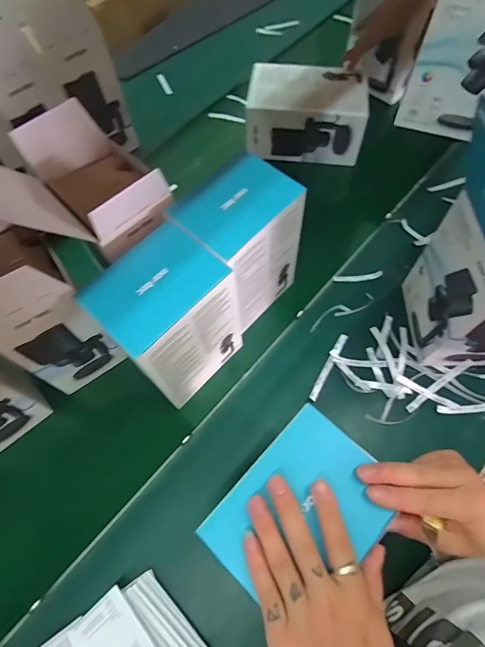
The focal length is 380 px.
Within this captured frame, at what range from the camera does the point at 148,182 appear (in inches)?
17.30

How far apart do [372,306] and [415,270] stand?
90 millimetres

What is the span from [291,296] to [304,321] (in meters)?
0.549

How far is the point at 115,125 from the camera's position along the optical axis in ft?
2.544

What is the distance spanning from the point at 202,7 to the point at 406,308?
3.097 ft

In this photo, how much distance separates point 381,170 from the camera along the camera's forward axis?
860 millimetres

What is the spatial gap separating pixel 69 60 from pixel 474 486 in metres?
0.821

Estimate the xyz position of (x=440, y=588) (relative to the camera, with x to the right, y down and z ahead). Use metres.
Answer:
(0.209, 0.280, 0.400)

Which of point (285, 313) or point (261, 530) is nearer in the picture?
point (261, 530)

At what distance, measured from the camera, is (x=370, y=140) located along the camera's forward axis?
2.713 ft

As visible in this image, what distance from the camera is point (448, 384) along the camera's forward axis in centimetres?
59.0

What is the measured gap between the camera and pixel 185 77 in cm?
97.5

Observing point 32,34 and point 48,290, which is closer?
point 48,290

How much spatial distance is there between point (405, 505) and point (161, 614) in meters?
0.356

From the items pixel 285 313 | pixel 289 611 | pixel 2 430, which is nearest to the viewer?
pixel 289 611

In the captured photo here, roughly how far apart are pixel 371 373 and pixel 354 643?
15.28 inches

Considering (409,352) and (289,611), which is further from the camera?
(409,352)

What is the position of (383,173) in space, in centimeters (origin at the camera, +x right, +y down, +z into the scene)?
(32.1, -34.2, 86.0)

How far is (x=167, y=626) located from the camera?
1.526 feet

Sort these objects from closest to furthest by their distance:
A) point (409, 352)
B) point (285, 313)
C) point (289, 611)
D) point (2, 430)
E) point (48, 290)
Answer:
point (289, 611), point (48, 290), point (2, 430), point (409, 352), point (285, 313)

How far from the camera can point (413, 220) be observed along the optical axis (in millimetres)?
756

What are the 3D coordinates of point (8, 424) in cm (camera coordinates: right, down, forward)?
(-34.0, 14.6, 54.8)

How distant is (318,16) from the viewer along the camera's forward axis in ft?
4.440
